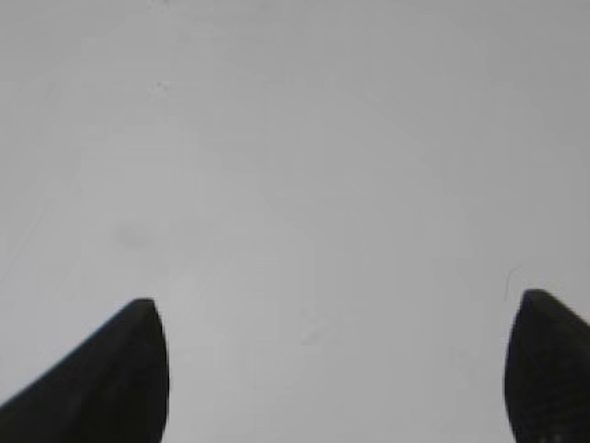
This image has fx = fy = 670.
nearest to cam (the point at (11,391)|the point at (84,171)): point at (11,391)
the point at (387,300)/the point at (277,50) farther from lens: point at (277,50)
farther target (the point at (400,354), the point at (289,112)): point at (289,112)
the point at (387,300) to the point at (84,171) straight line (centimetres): 17
